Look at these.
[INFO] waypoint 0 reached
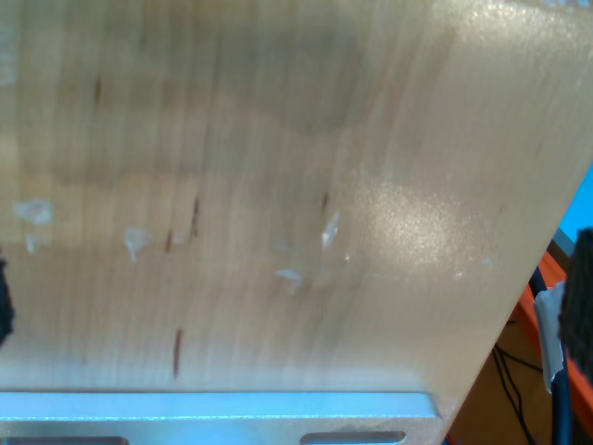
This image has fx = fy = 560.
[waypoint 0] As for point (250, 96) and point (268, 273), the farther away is point (268, 273).
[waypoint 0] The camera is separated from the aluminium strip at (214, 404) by 163 millimeters.
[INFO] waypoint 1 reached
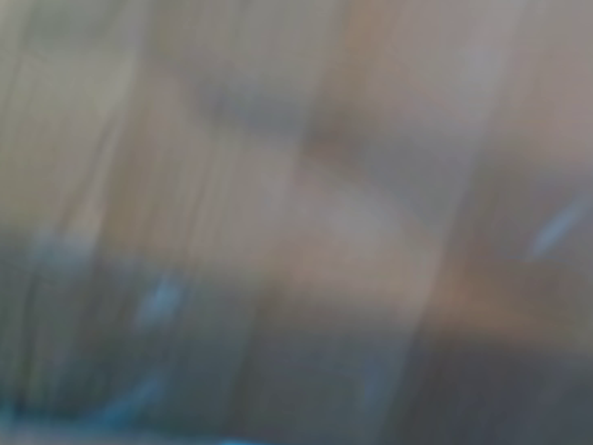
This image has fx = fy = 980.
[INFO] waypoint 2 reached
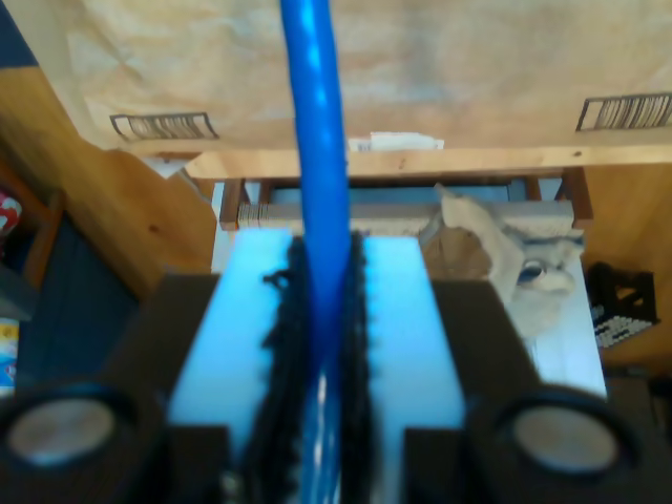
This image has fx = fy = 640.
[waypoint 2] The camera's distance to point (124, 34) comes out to 414 millimeters.
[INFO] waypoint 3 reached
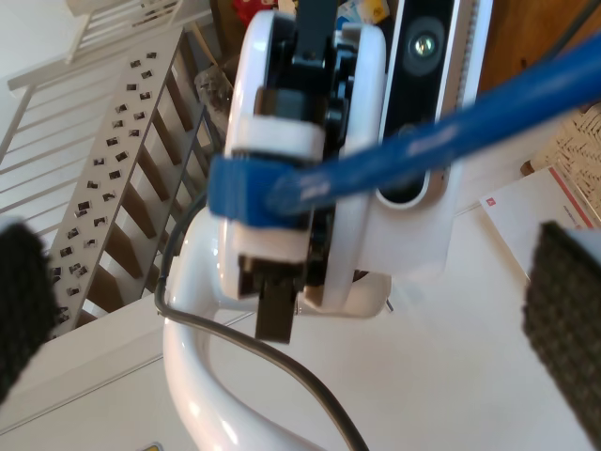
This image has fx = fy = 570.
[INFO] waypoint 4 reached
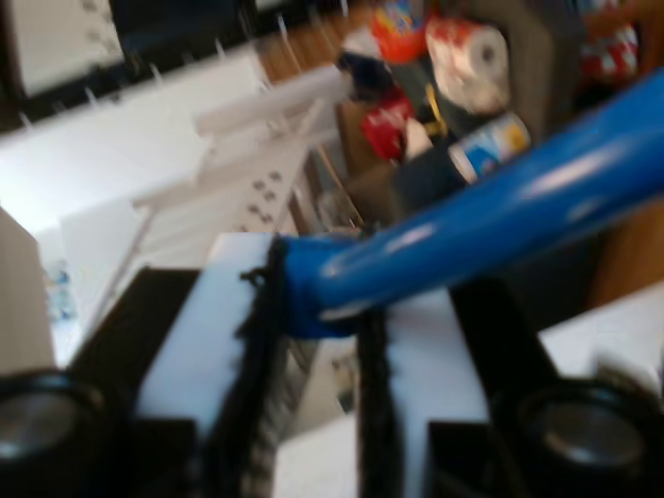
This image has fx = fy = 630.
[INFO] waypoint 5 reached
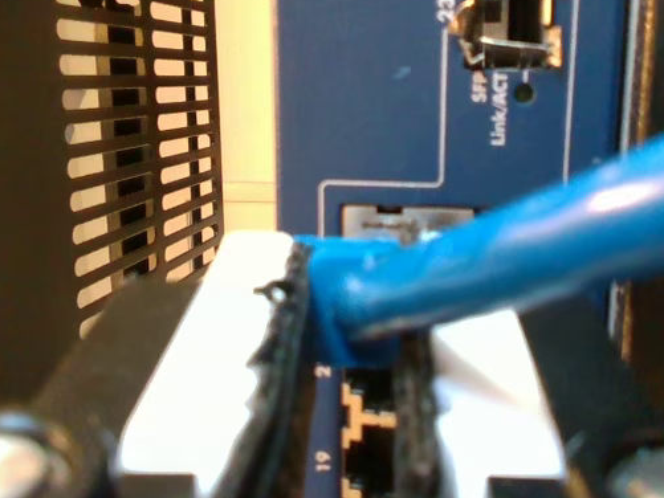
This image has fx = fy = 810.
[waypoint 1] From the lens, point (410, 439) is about 286 millimeters away.
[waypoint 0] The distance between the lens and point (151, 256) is 136 millimeters.
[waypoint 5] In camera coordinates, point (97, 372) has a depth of 80 millimeters.
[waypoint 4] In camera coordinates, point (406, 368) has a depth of 73 millimeters.
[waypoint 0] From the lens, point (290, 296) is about 150 millimeters away.
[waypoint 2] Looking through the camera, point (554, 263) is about 1523 millimeters away.
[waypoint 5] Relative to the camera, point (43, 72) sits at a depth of 360 millimeters.
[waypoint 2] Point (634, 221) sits 2265 millimeters from the camera.
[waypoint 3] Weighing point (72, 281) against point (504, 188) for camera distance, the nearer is point (504, 188).
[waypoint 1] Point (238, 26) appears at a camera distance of 253 millimeters.
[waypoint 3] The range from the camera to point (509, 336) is 1505 millimeters.
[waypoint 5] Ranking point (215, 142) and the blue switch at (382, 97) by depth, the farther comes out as point (215, 142).
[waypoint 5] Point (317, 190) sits 115 millimeters from the camera.
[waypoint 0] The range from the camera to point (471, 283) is 160 millimeters.
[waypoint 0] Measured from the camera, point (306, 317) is 156 millimeters away.
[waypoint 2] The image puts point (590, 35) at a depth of 396 millimeters.
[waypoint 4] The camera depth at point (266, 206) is 4033 millimeters.
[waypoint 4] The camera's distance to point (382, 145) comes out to 3508 millimeters.
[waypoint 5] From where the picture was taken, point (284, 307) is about 90 millimeters away.
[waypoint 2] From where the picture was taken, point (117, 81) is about 449 millimeters away.
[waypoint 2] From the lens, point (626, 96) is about 439 millimeters away.
